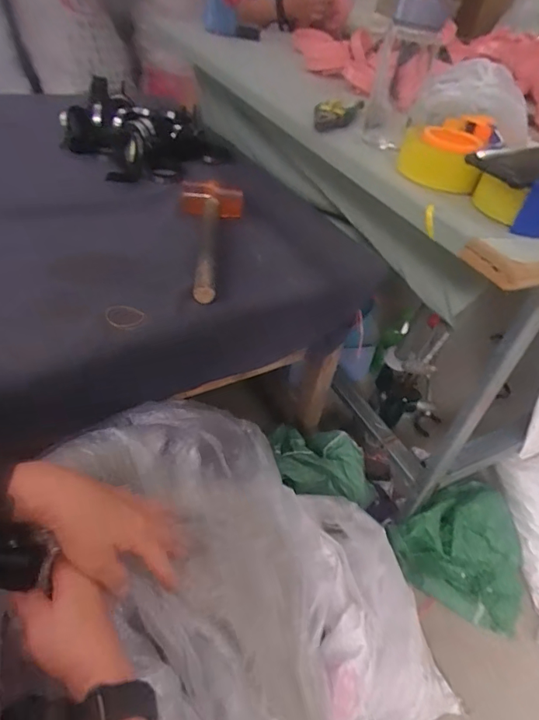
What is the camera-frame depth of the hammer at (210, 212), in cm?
74.0
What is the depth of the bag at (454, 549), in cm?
95.3
